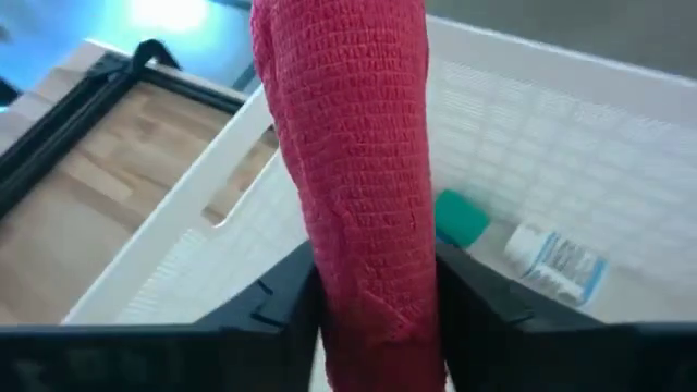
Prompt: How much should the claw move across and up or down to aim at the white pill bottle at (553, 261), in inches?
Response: Jog 6.5 inches right and 4.0 inches down.

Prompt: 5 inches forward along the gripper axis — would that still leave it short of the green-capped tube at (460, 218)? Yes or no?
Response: yes

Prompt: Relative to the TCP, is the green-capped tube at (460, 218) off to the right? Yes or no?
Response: yes

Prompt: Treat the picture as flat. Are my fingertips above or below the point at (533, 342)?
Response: In the picture, the fingertips are above the point at (533, 342).

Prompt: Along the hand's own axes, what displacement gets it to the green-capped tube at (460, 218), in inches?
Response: It's 3.6 inches right, 3.1 inches down and 8.1 inches forward.

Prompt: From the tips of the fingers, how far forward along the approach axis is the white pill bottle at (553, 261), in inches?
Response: 6.6 inches more.

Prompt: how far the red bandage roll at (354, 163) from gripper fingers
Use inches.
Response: Looks like 1.8 inches.

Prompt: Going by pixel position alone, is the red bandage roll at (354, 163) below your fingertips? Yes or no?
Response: No.

